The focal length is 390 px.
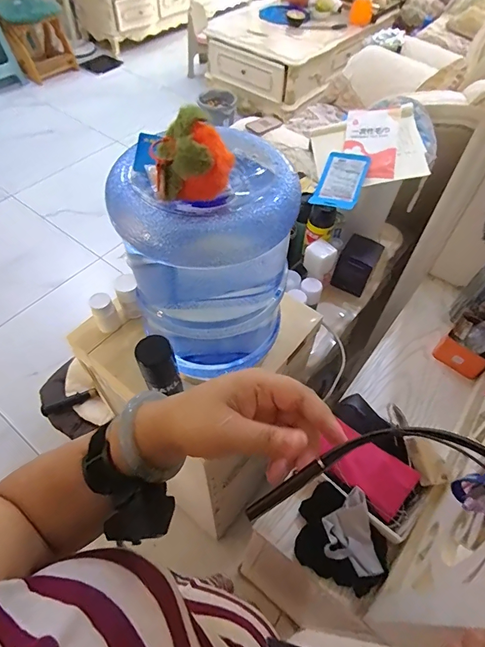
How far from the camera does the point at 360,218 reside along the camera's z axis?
1114mm

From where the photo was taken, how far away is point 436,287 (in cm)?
94.9

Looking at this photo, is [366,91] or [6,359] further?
[366,91]

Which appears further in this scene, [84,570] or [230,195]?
[230,195]

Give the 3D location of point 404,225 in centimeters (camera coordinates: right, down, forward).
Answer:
(53.4, -32.4, 128.8)

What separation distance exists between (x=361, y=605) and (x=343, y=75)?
2420mm

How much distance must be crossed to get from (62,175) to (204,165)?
2.573 metres

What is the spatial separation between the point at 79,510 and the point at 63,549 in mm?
35

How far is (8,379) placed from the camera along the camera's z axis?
177.7cm

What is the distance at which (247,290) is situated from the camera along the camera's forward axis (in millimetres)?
516

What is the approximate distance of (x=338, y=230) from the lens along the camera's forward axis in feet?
3.463

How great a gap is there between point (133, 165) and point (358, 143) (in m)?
0.774

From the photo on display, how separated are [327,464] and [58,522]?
240 millimetres

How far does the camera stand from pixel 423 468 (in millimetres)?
607

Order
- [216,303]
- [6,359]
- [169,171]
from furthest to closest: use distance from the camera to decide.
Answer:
[6,359] > [216,303] > [169,171]

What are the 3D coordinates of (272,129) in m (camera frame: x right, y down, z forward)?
(0.116, -0.758, 1.532)

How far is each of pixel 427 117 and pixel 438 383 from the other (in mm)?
749

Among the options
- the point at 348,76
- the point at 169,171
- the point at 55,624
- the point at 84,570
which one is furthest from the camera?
the point at 348,76

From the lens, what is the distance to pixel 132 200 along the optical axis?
376mm

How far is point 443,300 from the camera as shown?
924 mm

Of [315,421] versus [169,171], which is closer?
[315,421]

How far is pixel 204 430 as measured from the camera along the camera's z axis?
0.926 ft

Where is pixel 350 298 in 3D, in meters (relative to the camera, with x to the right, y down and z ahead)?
(0.305, -0.070, 1.112)
